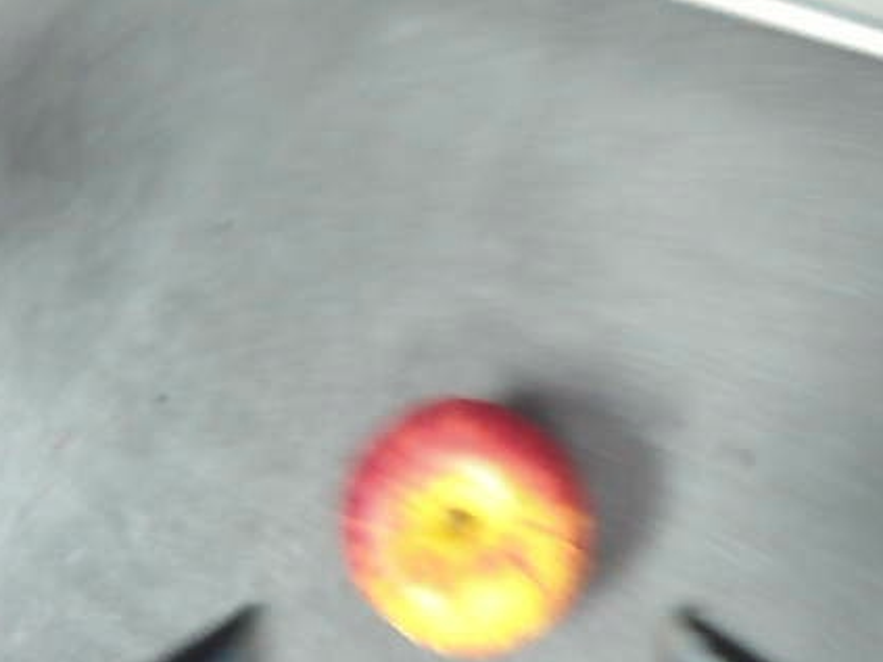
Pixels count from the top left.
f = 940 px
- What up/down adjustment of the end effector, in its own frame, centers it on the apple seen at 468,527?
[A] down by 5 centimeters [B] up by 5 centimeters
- A
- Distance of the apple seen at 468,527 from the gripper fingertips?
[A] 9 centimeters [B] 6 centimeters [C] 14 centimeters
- C
